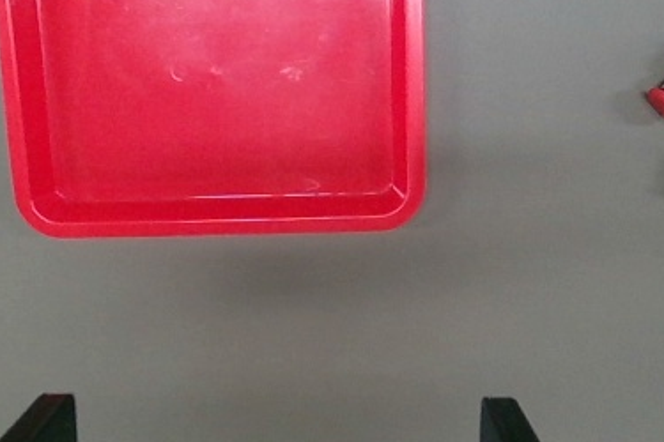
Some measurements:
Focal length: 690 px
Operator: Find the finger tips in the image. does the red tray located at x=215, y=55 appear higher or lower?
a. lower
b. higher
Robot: b. higher
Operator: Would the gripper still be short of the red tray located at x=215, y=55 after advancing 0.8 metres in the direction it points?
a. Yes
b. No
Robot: b. No
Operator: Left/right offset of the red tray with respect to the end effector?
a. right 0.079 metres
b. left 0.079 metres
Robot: b. left 0.079 metres
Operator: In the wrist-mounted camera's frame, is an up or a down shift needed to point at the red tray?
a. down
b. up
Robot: b. up
